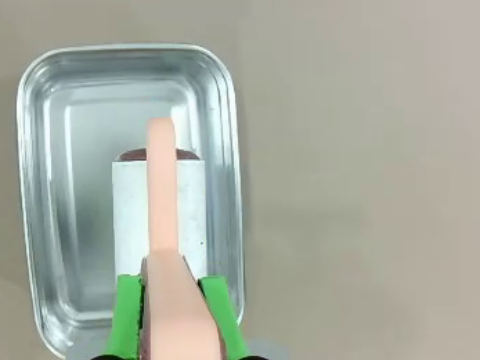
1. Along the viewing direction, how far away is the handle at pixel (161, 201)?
~0.176 m
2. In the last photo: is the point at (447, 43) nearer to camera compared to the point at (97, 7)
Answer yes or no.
no
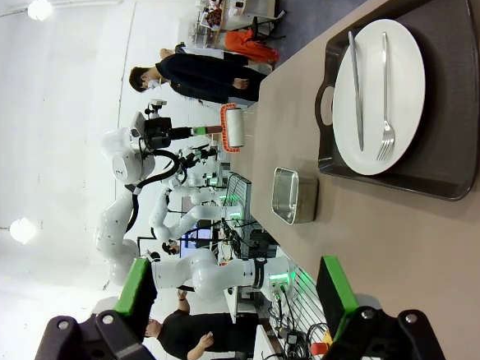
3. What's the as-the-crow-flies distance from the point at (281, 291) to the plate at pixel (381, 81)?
~0.930 m
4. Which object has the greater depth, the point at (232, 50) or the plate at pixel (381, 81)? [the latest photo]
the point at (232, 50)
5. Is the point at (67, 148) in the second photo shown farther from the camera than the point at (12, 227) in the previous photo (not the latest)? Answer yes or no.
yes
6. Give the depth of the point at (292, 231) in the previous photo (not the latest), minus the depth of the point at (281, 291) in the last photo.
-0.757 m
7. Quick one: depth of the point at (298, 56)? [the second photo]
~0.854 m
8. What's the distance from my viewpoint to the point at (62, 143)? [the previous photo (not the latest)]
~0.319 m
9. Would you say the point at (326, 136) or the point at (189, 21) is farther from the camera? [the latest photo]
the point at (189, 21)
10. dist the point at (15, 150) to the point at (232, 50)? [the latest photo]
~3.654 m
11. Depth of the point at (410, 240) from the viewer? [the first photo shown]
~0.408 m
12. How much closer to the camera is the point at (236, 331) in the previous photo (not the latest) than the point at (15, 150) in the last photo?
3.594 m
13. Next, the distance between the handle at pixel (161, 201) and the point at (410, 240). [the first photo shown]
~0.293 m
